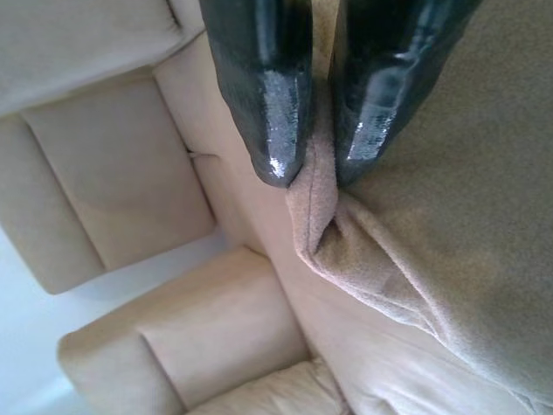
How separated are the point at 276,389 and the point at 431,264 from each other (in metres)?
0.84

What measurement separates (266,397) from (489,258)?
839 millimetres

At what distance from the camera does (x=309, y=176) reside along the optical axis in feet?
0.27

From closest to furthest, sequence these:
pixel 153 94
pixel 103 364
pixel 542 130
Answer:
pixel 542 130 < pixel 103 364 < pixel 153 94

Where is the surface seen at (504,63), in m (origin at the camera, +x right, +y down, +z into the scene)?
(0.056, -0.036, 0.086)

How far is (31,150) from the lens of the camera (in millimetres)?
1035

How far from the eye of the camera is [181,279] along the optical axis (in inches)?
36.71

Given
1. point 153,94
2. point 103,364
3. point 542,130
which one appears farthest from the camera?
point 153,94

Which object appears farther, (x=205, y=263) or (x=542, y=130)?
(x=205, y=263)

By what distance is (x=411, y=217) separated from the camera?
0.10m

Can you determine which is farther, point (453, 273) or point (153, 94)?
point (153, 94)

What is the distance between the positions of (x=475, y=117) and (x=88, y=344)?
3.299 feet

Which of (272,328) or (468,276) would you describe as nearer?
(468,276)

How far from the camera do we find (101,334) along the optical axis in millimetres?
885

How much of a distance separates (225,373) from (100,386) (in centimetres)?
30.8

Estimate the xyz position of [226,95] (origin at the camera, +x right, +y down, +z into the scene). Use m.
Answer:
(-0.009, -0.021, 0.067)

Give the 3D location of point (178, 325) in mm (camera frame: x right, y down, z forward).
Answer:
(-236, 284, 857)

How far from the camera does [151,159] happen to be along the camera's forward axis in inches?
48.41

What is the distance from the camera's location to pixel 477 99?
92 millimetres

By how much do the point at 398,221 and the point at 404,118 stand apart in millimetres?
42

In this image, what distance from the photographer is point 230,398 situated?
0.81 meters

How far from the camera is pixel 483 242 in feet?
0.32

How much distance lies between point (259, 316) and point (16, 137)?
0.85 metres
